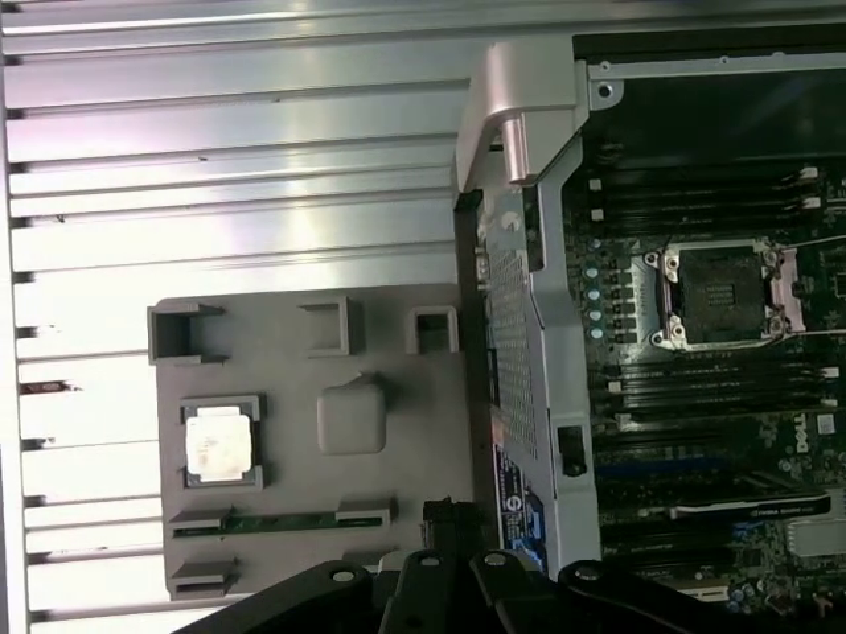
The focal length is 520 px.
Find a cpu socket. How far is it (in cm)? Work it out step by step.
Location: (723, 296)
Endpoints: (657, 299), (793, 290)
Size in pixels = √((793 - 657)² + (299 - 290)²) = 136 px
True size ≈ 9.2 cm
Distance = focal length × true size / size in pixels = 520 × 9.2 / 136 = 35.2 cm
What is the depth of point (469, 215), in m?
0.360
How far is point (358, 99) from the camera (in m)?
0.380
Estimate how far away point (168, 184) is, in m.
0.375
